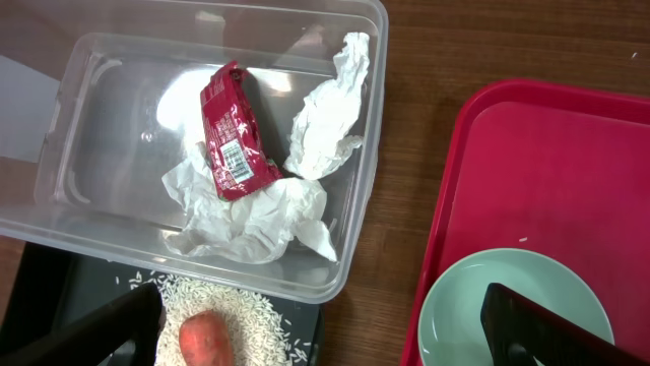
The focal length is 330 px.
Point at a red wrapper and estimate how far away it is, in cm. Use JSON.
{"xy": [245, 172], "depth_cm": 26.2}
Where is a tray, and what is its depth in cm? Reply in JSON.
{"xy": [544, 187], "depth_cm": 26.4}
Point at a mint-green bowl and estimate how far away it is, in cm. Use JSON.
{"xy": [452, 341], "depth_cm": 25.9}
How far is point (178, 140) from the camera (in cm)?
31.2
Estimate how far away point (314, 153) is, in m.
0.26
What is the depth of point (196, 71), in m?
0.32
